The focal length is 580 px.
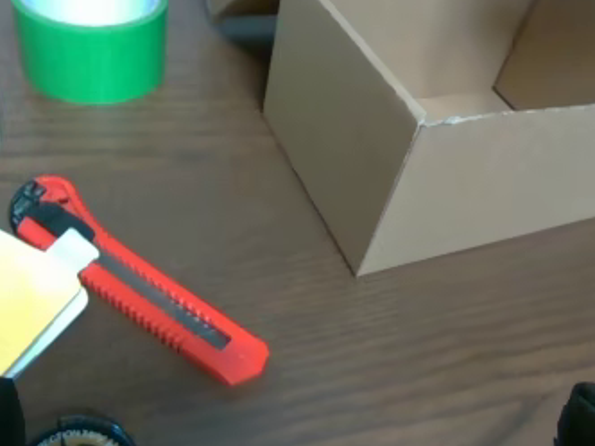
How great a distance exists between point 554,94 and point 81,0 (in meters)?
0.325

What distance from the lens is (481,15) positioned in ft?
1.296

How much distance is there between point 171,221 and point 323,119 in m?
0.106

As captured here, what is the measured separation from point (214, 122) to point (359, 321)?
0.176 m

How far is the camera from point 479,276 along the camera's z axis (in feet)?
1.130

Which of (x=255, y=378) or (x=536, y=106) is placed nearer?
(x=255, y=378)

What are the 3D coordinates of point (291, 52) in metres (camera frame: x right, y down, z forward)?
(-0.004, -0.098, 0.334)

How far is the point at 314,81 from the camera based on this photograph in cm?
31.0

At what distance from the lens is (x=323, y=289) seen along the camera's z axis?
319mm

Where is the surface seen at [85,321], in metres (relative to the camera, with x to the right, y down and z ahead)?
(-0.103, 0.048, 0.281)

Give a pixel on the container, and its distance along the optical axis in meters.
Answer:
(497, 153), 0.273 meters

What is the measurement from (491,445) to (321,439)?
0.256 ft

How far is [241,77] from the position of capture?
43.5cm

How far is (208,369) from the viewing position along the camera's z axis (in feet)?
0.841

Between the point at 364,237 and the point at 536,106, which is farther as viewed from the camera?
the point at 536,106

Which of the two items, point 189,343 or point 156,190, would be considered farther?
point 156,190

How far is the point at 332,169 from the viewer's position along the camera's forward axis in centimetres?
31.6

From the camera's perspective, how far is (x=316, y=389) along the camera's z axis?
27.3cm
